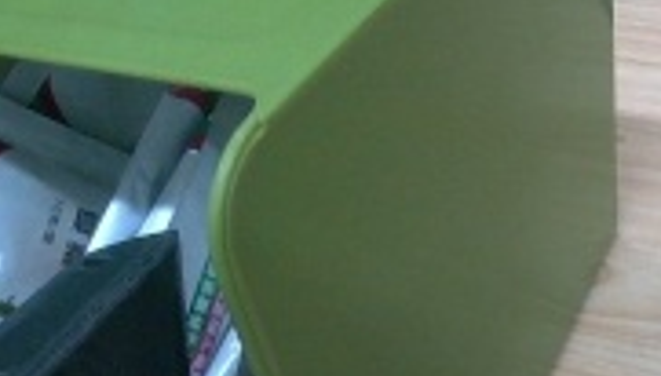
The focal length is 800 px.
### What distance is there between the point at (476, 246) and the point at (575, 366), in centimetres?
Roughly 8.0 centimeters.

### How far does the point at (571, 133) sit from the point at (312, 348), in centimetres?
Roughly 10.1 centimeters.

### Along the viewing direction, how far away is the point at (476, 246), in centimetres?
Roughly 14.4 centimeters.

